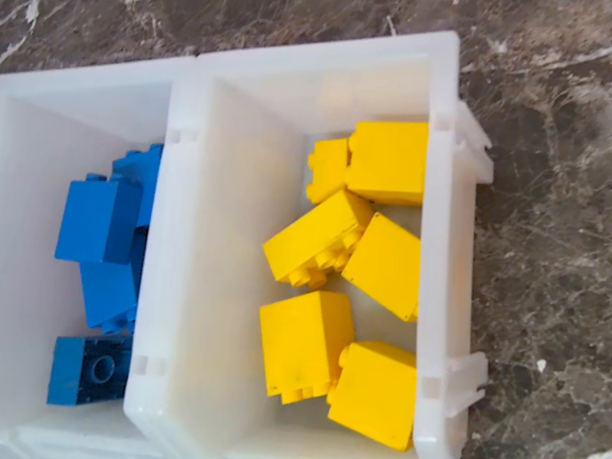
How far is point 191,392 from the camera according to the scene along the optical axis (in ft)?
0.81

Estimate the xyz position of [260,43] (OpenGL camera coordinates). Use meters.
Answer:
(-0.025, 0.107, -0.349)

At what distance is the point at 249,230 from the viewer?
0.902ft

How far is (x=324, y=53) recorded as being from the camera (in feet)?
0.74

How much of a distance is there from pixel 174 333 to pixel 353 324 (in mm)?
85

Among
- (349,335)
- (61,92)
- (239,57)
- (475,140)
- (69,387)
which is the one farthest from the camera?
(69,387)

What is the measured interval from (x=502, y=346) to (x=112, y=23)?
334mm

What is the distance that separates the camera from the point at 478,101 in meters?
0.27

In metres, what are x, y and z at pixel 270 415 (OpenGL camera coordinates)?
(-0.014, -0.086, -0.292)

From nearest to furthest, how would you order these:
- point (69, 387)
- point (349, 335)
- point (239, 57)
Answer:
point (239, 57), point (349, 335), point (69, 387)

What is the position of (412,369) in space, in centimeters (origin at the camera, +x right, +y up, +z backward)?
(4.6, -5.6, -23.1)

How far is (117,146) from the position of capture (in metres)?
0.37

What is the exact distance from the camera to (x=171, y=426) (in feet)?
0.79

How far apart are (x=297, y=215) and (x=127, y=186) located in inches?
3.38

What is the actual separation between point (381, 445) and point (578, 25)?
213 mm

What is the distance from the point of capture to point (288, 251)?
0.27 m

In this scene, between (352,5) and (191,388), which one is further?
(352,5)

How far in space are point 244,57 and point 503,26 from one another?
0.13 metres

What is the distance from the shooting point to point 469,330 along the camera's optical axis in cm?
24.9

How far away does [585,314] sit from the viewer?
0.739 ft

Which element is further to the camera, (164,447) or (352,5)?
(352,5)

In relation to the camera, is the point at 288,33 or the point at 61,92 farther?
the point at 288,33

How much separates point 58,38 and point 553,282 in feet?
1.24
